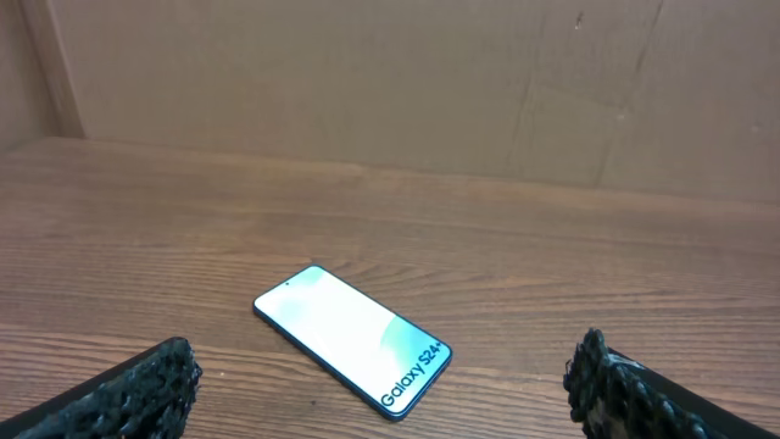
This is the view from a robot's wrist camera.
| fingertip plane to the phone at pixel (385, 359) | 14 centimeters |
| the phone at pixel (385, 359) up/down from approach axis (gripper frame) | down: 15 centimeters |
